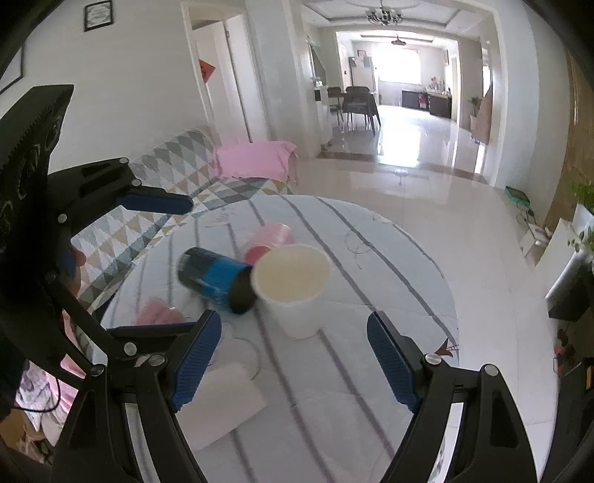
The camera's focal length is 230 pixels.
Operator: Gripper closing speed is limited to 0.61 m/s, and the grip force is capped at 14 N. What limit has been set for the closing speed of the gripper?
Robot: 0.61 m/s
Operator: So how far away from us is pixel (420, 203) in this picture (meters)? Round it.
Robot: Approximately 1.6m.
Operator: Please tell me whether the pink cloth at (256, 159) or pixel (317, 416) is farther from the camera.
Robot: The pink cloth at (256, 159) is farther.
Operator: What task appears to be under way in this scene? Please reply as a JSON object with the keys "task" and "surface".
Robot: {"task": "handling cups or similar containers with a gripper", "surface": "striped tabletop"}
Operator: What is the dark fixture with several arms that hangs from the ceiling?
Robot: It is a chandelier.
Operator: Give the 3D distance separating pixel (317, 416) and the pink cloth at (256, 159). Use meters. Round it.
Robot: Somewhere around 1.4m.
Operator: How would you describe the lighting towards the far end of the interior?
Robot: The far end is brightly lit, with a strong glare that reflects off the glossy floor.
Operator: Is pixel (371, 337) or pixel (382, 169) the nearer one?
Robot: It's pixel (371, 337).
